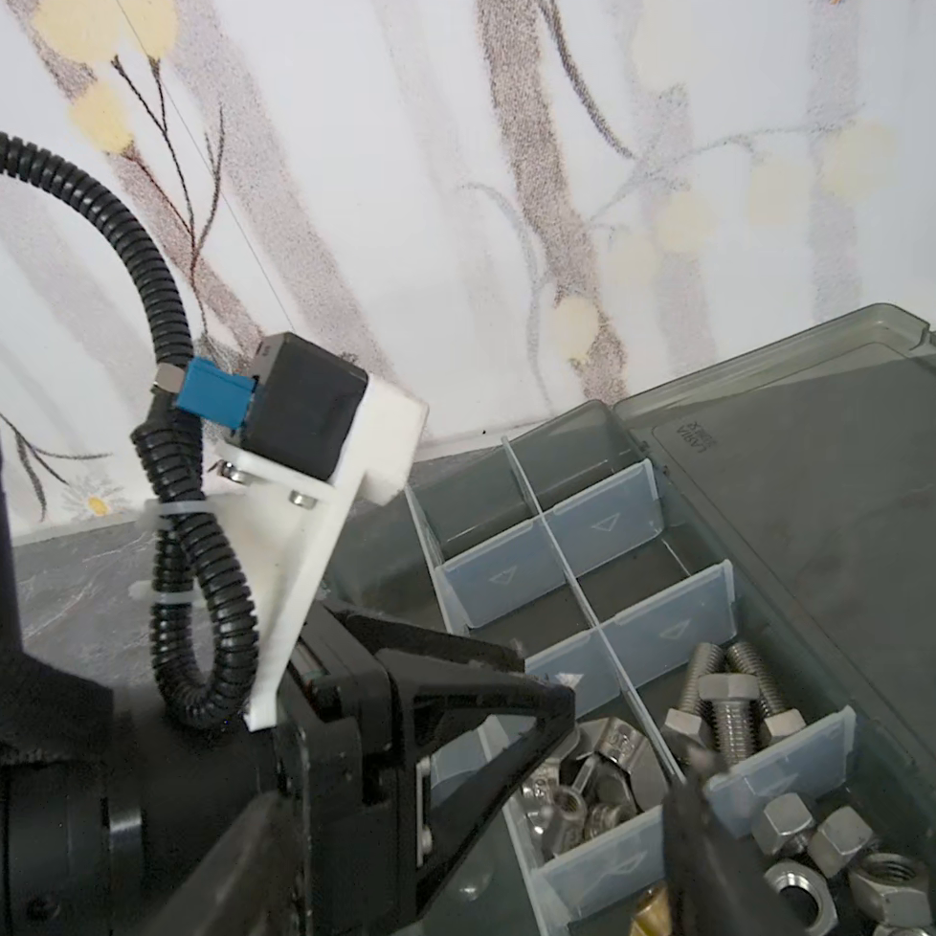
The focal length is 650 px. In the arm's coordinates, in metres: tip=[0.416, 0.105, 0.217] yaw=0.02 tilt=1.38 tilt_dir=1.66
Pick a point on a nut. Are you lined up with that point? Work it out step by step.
Nut: at (889, 880)
Going straight down, the gripper lands: below the image
Error right in the image ≈ 0.086 m
Error up in the image ≈ 0.044 m
Image right, in the arm's axes = (cos(yaw), sin(yaw)) = (cos(0.02), sin(0.02)) = (1.000, 0.020)
Image up, in the arm's axes = (-sin(yaw), cos(yaw)) = (-0.020, 1.000)
Move = error right × image right + error up × image up = 0.086 × (1.000, 0.020) + 0.044 × (-0.020, 1.000) = (0.085, 0.046) m
Goal = tip + move = (0.416, 0.105) + (0.085, 0.046) = (0.501, 0.151) m
Distance to move = √(0.085² + 0.046²) = 0.097 m
Lined up (within 0.02 m)? 0.097 ≥ 0.02, so no
